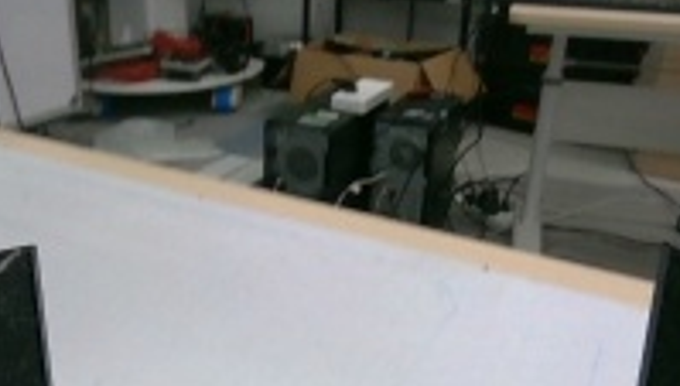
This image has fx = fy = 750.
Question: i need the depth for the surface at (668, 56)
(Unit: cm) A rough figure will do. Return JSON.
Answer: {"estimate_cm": 226}

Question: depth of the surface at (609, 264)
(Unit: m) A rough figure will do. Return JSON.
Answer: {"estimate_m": 1.87}

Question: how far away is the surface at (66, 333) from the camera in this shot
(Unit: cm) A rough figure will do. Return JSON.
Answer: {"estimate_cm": 34}

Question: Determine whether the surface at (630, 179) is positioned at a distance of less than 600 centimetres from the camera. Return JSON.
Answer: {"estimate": true}

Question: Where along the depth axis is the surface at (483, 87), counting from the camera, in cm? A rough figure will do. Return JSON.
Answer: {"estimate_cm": 283}

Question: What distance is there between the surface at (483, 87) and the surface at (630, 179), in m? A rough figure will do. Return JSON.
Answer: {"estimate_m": 0.65}

